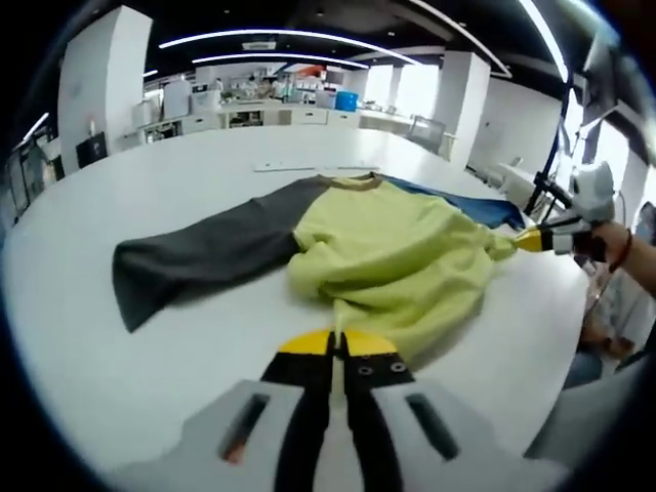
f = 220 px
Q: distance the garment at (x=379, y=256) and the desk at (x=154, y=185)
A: The garment at (x=379, y=256) and the desk at (x=154, y=185) sit about 18.6 inches from each other.
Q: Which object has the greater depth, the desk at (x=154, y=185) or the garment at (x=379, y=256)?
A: Depth comparison of the desk at (x=154, y=185) and the garment at (x=379, y=256): the farther is the desk.
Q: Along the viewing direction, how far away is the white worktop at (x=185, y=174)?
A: The distance from the camera to the white worktop at (x=185, y=174) is 14.8 inches.
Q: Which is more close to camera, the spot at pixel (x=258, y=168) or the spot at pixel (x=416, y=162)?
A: Checking the spot at pixel (x=258, y=168) against the spot at pixel (x=416, y=162), the one with less depth is the spot at pixel (x=258, y=168).
